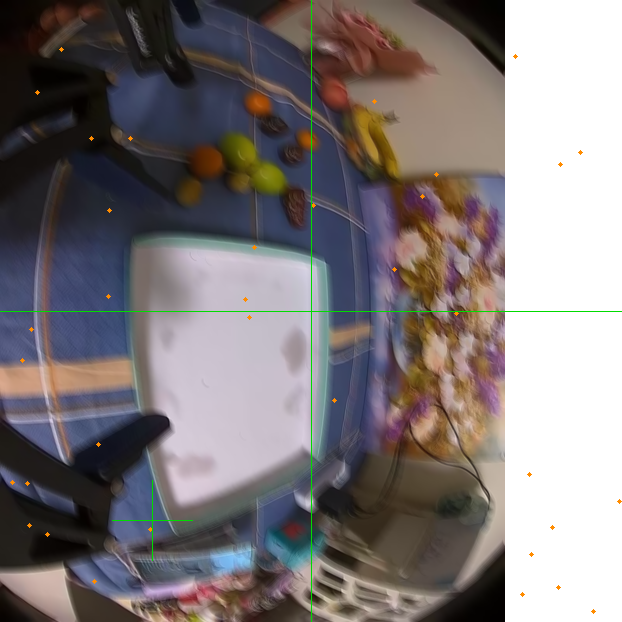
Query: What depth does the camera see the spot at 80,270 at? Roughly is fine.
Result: 15 centimeters
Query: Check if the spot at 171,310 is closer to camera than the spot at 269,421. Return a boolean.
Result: True
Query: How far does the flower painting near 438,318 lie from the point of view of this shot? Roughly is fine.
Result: 33 centimeters
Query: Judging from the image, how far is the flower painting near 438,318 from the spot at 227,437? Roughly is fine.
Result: 41 centimeters
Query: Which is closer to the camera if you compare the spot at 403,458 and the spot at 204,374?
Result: The spot at 204,374
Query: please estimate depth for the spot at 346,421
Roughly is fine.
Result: 38 centimeters
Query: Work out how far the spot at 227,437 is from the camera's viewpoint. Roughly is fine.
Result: 23 centimeters
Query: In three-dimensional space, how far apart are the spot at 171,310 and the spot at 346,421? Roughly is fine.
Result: 38 centimeters
